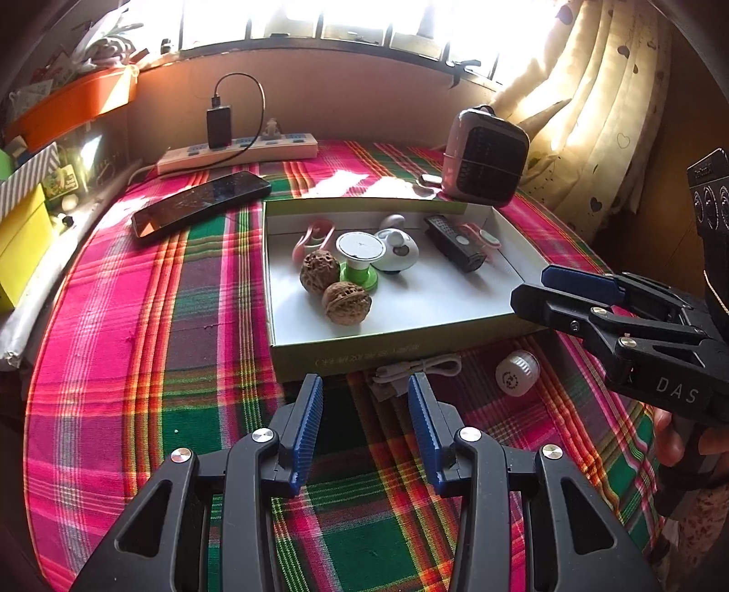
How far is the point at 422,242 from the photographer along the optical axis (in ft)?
0.842

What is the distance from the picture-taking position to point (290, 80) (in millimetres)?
386

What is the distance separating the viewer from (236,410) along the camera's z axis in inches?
5.22

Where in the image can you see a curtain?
(592, 114)

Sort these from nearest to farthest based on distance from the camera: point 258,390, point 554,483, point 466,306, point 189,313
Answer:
point 554,483 → point 258,390 → point 189,313 → point 466,306

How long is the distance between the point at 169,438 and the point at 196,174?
362 mm

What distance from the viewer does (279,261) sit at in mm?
209

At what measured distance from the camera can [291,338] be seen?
0.164 meters

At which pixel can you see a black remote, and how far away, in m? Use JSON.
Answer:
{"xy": [453, 244], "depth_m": 0.229}

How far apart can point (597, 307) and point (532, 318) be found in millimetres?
35

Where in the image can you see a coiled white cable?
[412,371]

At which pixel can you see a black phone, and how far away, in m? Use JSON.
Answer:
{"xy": [200, 205], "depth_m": 0.237}

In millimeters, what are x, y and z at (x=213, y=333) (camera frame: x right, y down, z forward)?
(-97, 15, 160)

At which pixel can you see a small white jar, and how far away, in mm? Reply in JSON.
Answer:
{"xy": [517, 374], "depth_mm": 150}

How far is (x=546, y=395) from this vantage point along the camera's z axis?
16.7 centimetres

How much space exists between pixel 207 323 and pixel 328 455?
114mm

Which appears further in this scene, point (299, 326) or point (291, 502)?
point (299, 326)

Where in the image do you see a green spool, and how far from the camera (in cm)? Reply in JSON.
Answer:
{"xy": [359, 268], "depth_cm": 19.1}

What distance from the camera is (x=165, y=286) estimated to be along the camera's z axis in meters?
0.178

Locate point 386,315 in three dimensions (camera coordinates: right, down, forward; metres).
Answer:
(0.015, 0.004, 0.190)

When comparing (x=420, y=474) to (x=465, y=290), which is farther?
(x=465, y=290)

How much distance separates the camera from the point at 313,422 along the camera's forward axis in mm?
96

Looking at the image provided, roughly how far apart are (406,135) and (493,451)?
0.629 metres
